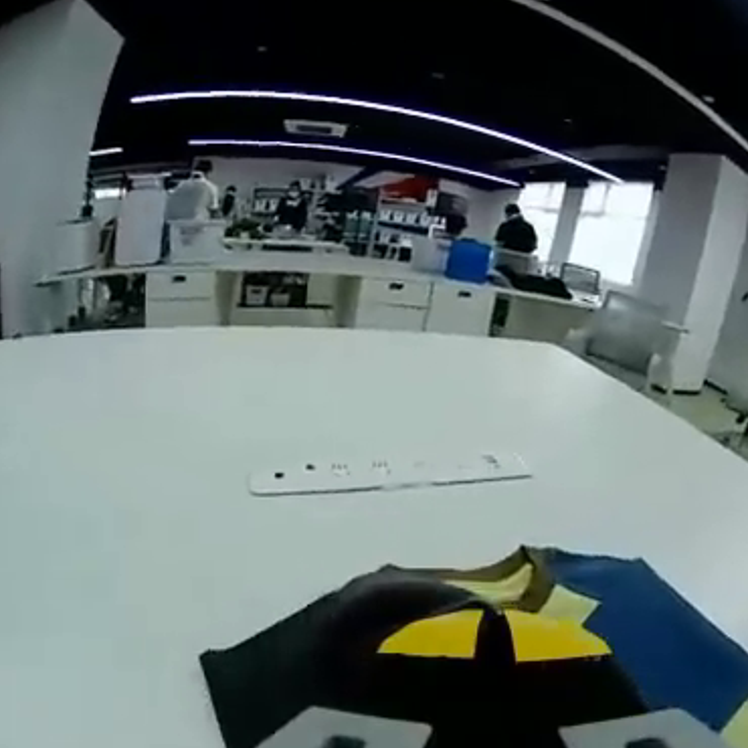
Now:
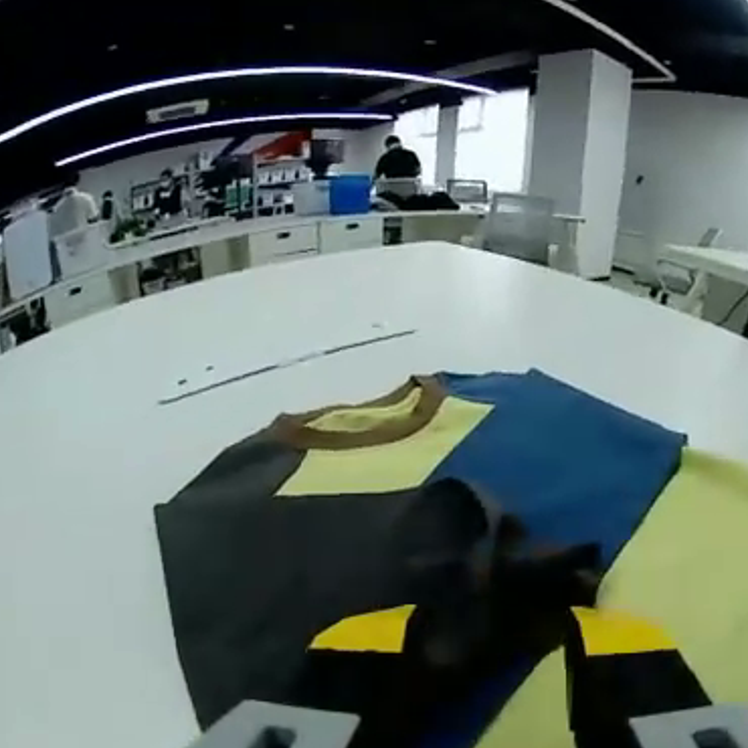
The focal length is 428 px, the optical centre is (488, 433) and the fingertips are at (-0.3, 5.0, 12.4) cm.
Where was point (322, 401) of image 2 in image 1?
[429, 555]
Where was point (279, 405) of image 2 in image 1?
[383, 546]
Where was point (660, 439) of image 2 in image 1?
[740, 665]
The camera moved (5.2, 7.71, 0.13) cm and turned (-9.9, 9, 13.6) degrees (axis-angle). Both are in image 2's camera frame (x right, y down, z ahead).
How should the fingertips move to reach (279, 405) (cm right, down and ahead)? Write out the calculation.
In image 1: (383, 546)
Lens distortion: too large to triangulate
Estimated depth ≈ 31.1 cm
Right of the camera ≈ -16.6 cm
Down from the camera ≈ -2.2 cm
Offset = (right, down, depth) - fingertips = (-16.6, -2.2, 31.1) - (-0.3, 5.0, 12.4) = (-16.3, -7.2, 18.7) cm
If I closed now, would that point be between the fingertips? no
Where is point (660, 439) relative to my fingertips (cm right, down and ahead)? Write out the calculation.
In image 1: (740, 665)
Lens distortion: too large to triangulate
Estimated depth ≈ 28.8 cm
Right of the camera ≈ 12.2 cm
Down from the camera ≈ 0.4 cm
Offset = (right, down, depth) - fingertips = (12.2, 0.4, 28.8) - (-0.3, 5.0, 12.4) = (12.5, -4.6, 16.4) cm
If I closed now, would that point be between the fingertips? no
